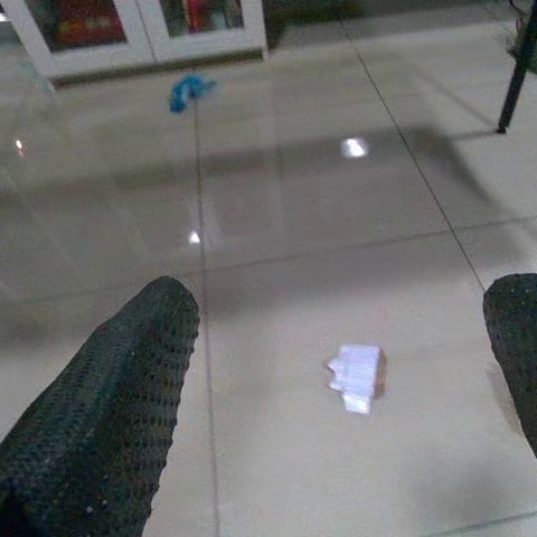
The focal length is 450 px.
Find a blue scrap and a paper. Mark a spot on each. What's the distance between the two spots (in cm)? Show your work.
Blue scrap: at (186, 91), depth ≈ 132.0 cm
Paper: at (356, 377), depth ≈ 76.1 cm
Offset across the image ≈ 82.7 cm
Depth offset = 132.0 - 76.1 = 55.9 cm
Straight-line distance = √(offset across the image² + depth offset²) = √(82.7² + 55.9²) = 99.8 cm
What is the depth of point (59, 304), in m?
0.894
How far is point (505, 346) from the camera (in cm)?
9.2
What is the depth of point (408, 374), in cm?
77.3
